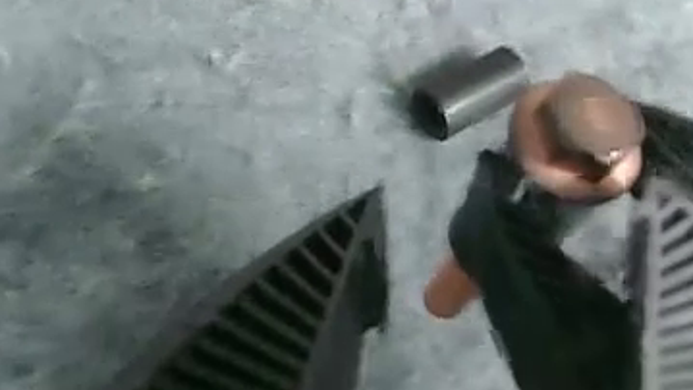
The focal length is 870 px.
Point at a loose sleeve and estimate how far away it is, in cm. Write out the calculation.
Pixel: (464, 91)
Edges: (412, 117), (520, 57)
Apparent size = sqrt((520 - 412)**2 + (117 - 57)**2) = 124 px
Real size ~ 3.3 cm
Depth = focal length * real size / apparent size = 870 * 3.3 / 124 = 23.2 cm
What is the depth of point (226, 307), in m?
0.103
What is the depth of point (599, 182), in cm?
12.2
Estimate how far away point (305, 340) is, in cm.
10.0
